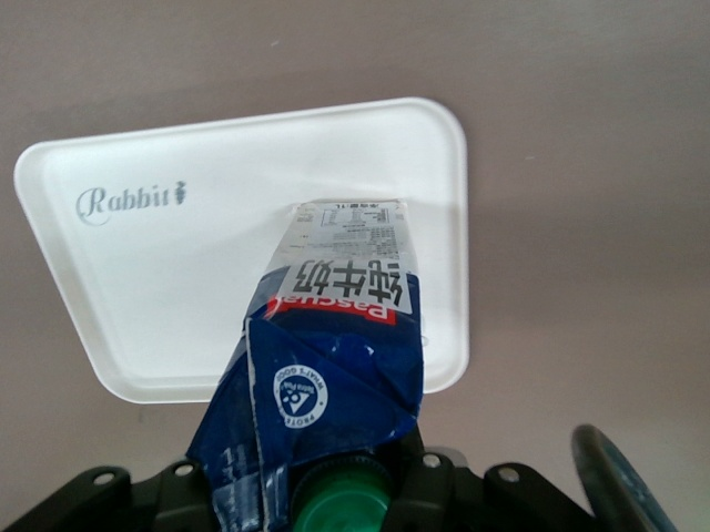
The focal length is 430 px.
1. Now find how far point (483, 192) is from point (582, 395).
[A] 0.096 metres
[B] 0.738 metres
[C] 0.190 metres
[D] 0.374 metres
C
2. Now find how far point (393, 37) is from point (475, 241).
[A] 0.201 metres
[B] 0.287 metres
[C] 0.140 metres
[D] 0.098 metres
C
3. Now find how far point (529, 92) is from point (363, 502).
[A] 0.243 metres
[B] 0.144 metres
A
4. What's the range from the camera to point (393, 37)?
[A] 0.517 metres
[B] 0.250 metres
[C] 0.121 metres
B
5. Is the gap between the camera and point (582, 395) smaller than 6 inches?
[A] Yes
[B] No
B
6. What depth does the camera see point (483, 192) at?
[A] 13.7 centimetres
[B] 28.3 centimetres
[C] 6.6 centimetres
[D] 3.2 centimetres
B
